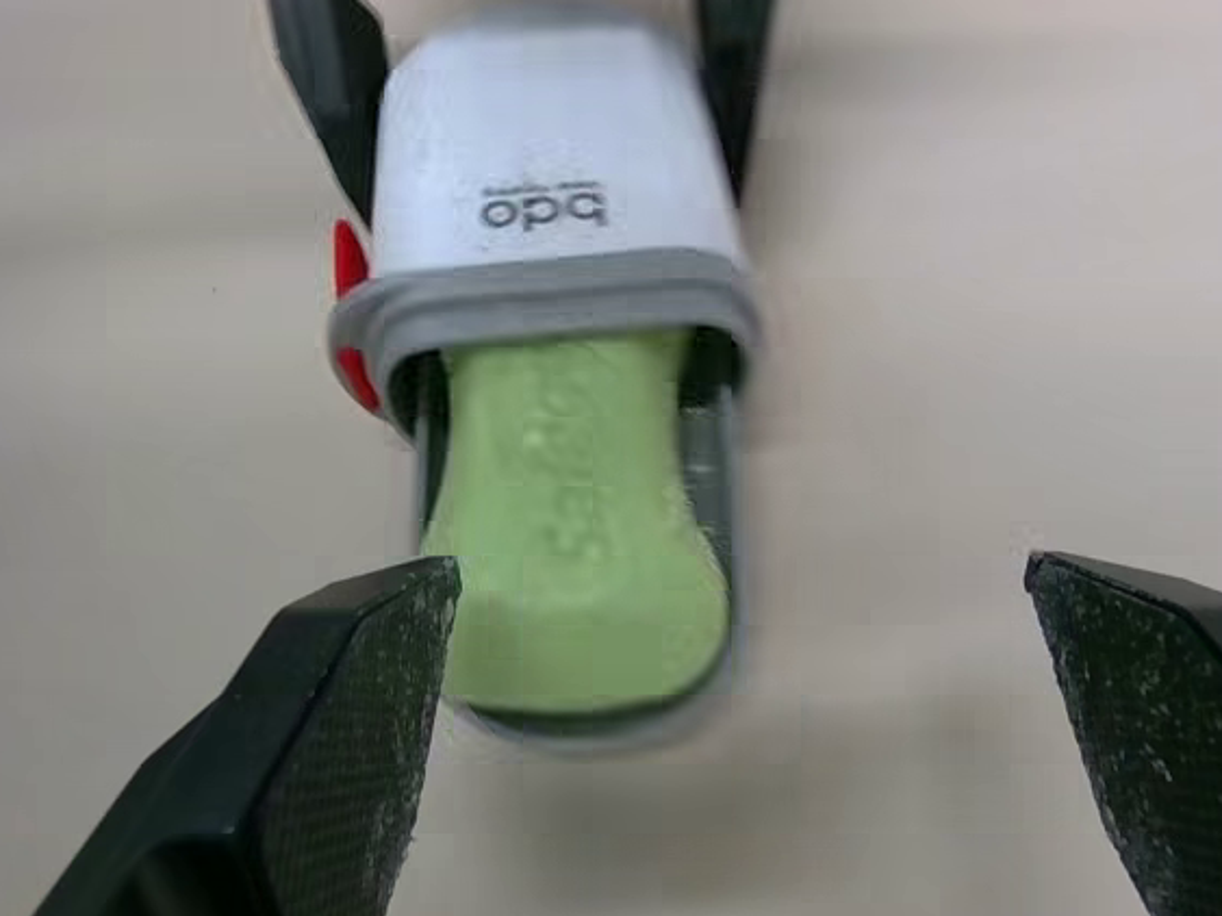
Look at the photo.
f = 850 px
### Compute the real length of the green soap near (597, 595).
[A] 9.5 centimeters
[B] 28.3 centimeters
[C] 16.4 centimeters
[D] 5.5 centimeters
D

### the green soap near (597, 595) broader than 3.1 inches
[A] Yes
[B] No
B

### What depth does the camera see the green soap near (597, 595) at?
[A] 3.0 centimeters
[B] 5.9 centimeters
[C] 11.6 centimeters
C

